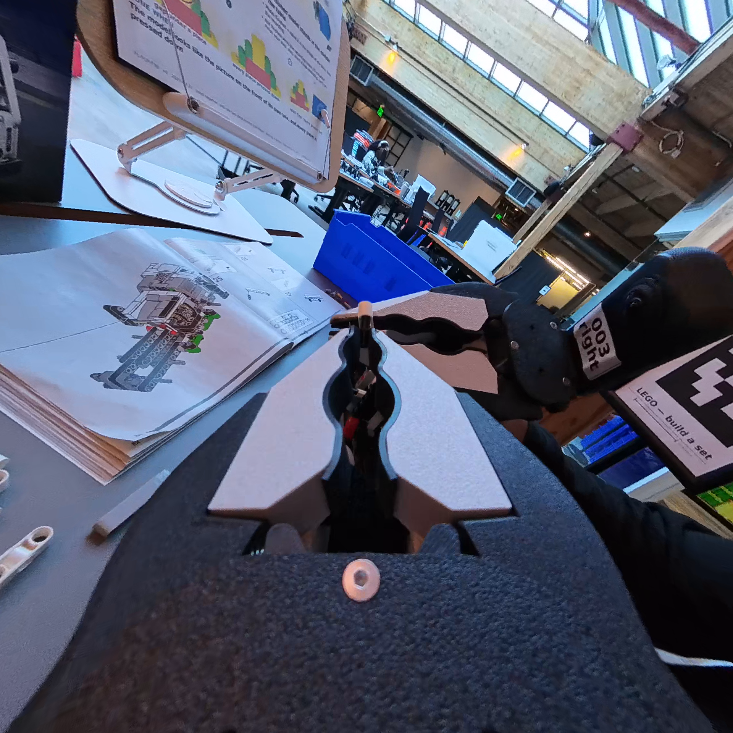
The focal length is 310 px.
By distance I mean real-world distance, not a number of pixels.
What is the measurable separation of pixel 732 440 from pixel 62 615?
85.7cm

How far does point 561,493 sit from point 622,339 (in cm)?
14.2

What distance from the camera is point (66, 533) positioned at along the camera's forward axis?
0.138 meters

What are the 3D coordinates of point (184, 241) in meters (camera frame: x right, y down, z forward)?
(-0.203, -0.139, 0.343)

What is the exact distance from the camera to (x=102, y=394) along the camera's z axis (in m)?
0.184

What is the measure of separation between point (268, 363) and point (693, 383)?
0.775 meters

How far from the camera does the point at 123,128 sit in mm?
2309

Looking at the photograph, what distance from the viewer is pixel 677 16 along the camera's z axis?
11.051 feet

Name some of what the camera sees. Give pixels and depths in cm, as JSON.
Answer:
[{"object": "printed sheet", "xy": [221, 69], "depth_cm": 31.5}, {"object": "white hinged metal stand", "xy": [159, 186], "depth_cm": 41.2}, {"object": "black-and-white marker sign", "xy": [694, 400], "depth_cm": 57.9}, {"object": "blue plastic bin", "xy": [368, 262], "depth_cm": 50.7}, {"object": "grey tabletop", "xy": [51, 499], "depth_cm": 14.3}]

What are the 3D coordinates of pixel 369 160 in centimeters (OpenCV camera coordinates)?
(4.4, -277.4, 415.0)

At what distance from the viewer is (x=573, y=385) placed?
199mm

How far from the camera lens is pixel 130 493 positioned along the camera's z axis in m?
0.162

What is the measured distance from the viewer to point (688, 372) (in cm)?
59.2

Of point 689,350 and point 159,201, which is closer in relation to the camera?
point 689,350

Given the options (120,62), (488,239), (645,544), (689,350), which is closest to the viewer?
(689,350)

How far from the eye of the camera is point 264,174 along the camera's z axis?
18.36 inches

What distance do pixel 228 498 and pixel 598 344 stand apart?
0.209 m

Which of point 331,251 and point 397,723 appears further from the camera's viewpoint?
point 331,251
